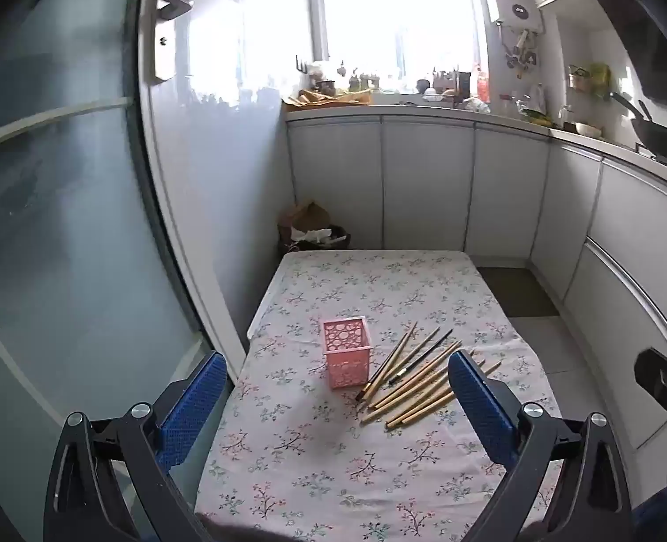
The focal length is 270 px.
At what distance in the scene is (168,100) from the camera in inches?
10.34

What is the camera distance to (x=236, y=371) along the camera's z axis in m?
0.479

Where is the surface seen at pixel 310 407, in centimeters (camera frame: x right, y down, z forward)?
(-3.9, 22.5, 41.1)

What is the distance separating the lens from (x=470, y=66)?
1173mm

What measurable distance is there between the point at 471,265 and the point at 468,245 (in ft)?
1.733

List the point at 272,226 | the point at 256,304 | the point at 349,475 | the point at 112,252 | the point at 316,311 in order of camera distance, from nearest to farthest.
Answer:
the point at 112,252 → the point at 349,475 → the point at 316,311 → the point at 256,304 → the point at 272,226

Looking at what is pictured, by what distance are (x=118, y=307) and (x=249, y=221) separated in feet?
1.942

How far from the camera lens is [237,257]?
739 millimetres

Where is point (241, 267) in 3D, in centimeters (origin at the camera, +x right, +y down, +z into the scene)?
(-26.6, -1.0, 76.2)

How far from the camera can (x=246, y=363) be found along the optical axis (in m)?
0.497

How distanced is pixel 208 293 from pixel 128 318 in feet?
0.521

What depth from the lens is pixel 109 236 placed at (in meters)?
0.226

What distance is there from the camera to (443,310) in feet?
1.944

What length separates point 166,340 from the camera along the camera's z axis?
32.1cm

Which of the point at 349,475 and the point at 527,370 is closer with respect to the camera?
the point at 349,475

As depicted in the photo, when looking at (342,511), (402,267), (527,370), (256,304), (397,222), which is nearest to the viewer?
(342,511)

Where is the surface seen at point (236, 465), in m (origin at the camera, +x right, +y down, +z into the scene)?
(-0.148, 0.290, 0.313)

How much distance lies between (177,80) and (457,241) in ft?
4.077

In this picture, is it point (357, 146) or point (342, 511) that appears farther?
point (357, 146)

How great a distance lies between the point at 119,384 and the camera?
220 mm

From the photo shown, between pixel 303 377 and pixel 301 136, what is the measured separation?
970 mm

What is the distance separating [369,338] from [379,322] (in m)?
0.174

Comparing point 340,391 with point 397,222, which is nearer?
point 340,391
